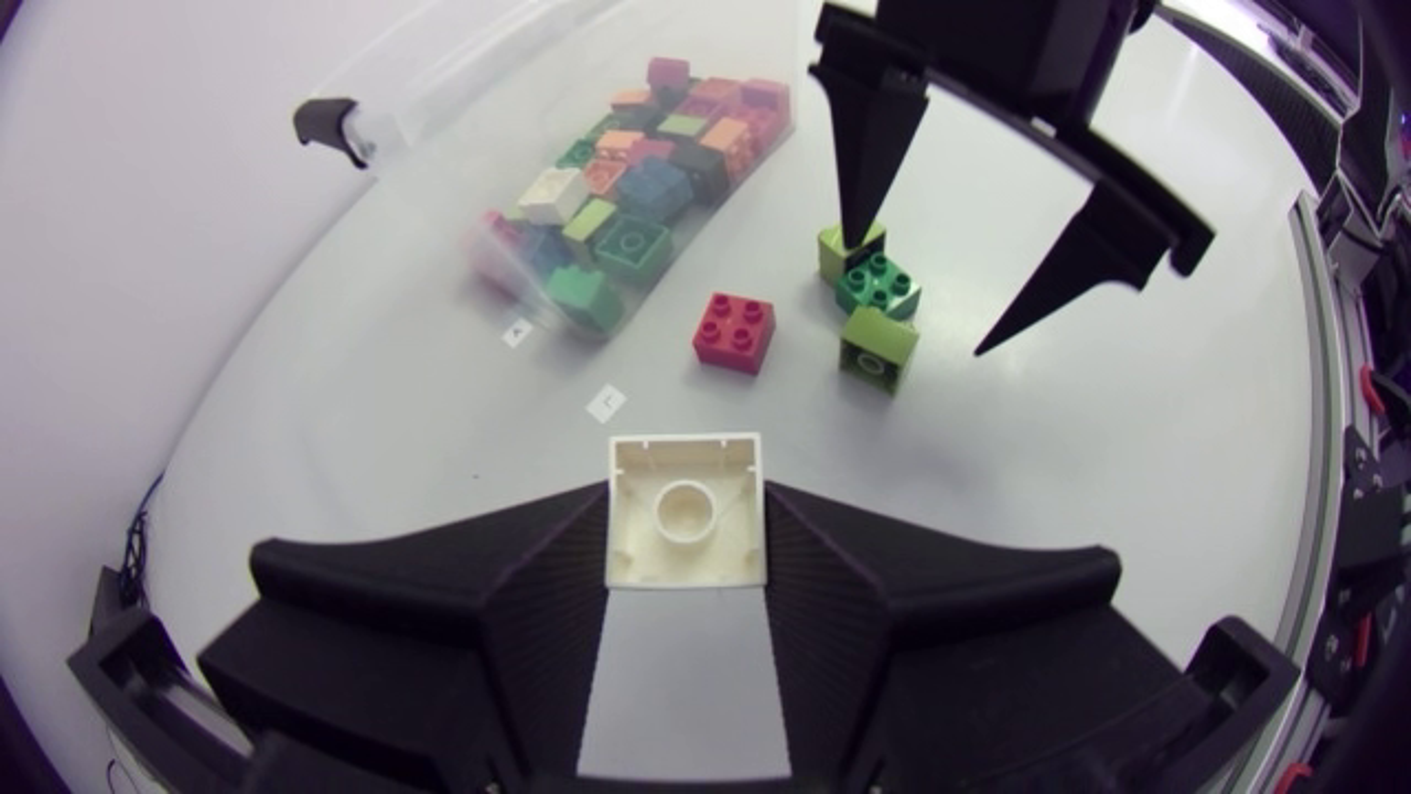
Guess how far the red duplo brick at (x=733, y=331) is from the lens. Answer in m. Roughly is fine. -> 0.23m.
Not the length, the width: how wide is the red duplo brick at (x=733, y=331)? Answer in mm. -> 35mm.
